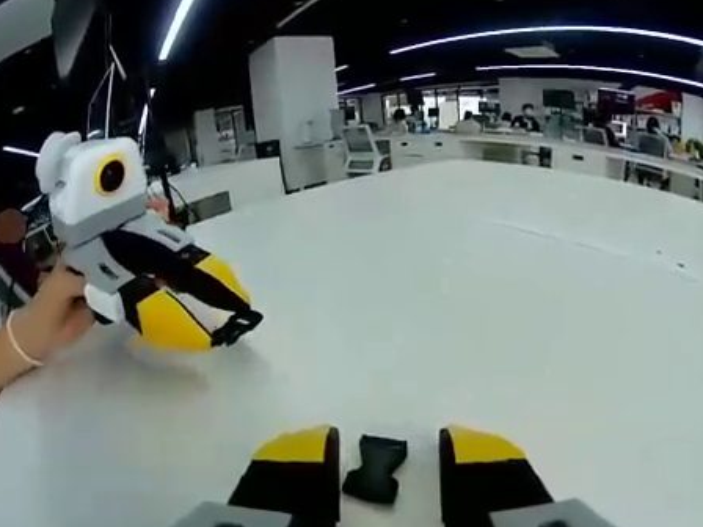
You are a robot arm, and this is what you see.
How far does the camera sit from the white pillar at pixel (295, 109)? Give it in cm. I'd say 433.0 centimeters.
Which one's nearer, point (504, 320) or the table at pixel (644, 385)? That's the table at pixel (644, 385).
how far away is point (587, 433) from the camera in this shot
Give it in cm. 10.3 centimeters from the camera.
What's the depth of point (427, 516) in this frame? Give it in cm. 9.1 centimeters.
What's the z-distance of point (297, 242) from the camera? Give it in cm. About 39.5 centimeters.
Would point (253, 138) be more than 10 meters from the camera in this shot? no
